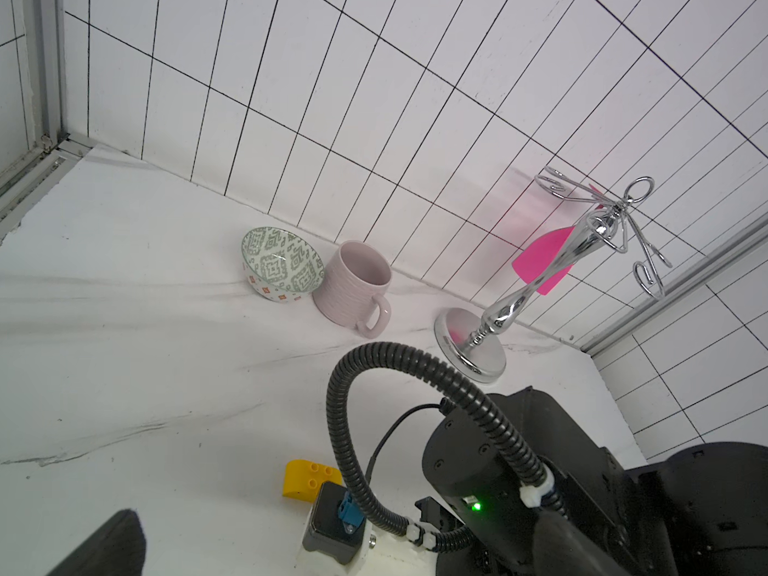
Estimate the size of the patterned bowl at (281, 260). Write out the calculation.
Physical size ~ 11.2 cm
Edges: (247, 232), (308, 293)
Size in pixels = sqrt((308 - 247)**2 + (293 - 232)**2) = 86 px
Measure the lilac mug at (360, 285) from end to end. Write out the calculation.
Physical size ~ 11.5 cm
Edges: (341, 325), (378, 252)
Size in pixels = sqrt((378 - 341)**2 + (325 - 252)**2) = 82 px
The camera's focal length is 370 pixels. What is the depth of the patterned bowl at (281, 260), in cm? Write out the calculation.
Distance = focal length * physical size / size in pixels = 370 * 11.2 / 86 = 48.2 cm
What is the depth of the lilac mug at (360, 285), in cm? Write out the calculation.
Distance = focal length * physical size / size in pixels = 370 * 11.5 / 82 = 51.9 cm
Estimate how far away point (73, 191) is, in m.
0.46
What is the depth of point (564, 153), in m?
0.60
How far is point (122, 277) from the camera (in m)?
0.42
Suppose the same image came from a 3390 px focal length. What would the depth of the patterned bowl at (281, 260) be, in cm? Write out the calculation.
Distance = focal length * physical size / size in pixels = 3390 * 11.2 / 86 = 441.5 cm
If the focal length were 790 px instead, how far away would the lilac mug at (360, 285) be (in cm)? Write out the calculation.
Distance = focal length * physical size / size in pixels = 790 * 11.5 / 82 = 110.8 cm
